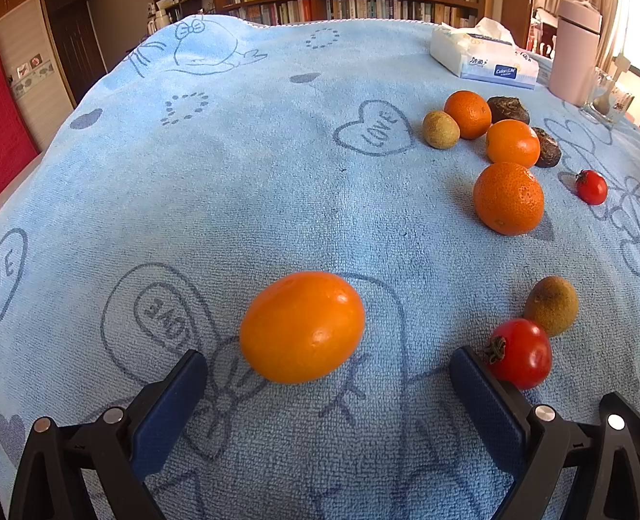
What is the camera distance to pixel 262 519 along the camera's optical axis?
71 mm

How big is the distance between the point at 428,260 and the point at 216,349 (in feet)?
0.334

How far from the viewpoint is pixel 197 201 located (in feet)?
0.550

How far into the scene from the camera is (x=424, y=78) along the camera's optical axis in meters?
0.262

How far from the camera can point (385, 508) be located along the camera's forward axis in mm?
72

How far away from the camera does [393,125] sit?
20.6 cm

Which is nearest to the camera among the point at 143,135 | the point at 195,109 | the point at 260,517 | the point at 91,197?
the point at 260,517

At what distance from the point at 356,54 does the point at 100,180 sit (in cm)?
32.2

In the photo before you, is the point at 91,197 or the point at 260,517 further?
the point at 91,197

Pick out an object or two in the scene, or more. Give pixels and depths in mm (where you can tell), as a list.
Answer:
- kiwi (551, 305): 94 mm
- smooth orange fruit (302, 326): 88 mm
- red tomato (522, 353): 83 mm
- blue towel (234, 180): 177 mm
- small tomato (591, 187)

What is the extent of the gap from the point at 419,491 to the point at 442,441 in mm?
20

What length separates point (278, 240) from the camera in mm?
146

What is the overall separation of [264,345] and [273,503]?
0.189ft

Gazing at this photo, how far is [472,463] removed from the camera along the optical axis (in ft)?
0.254

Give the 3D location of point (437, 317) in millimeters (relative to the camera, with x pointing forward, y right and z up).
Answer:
(117, 49, -24)

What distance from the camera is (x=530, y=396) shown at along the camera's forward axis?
0.294ft

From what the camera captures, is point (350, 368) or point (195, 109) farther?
point (195, 109)

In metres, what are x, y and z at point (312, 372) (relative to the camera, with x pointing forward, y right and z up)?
(0.091, -0.003, -0.036)
